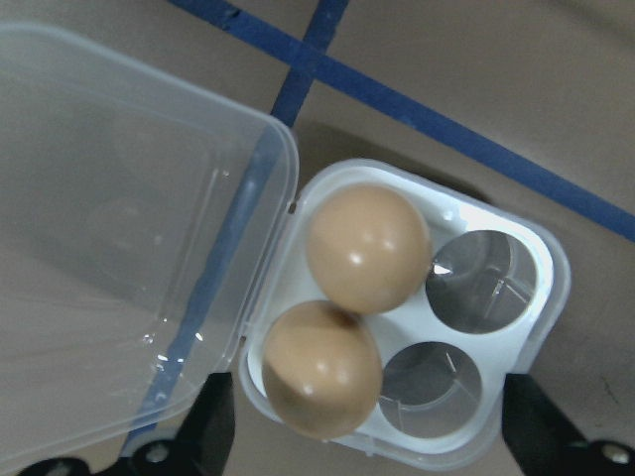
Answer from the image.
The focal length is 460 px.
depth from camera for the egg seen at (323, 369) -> Depth: 146 millimetres.
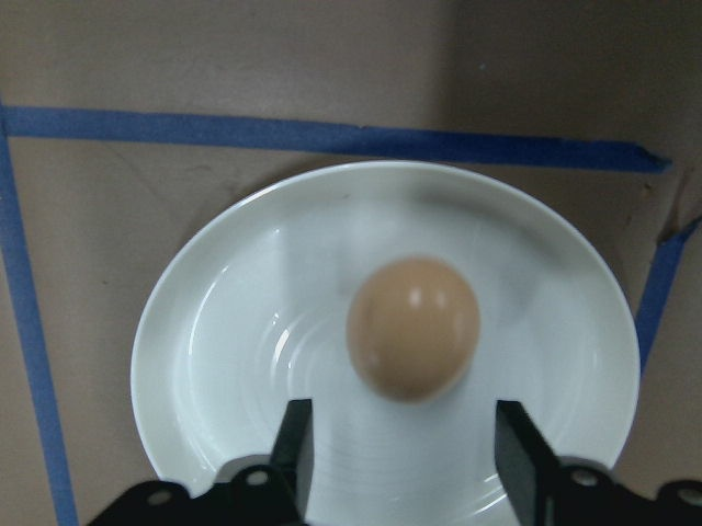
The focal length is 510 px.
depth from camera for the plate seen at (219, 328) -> Depth: 192 millimetres.
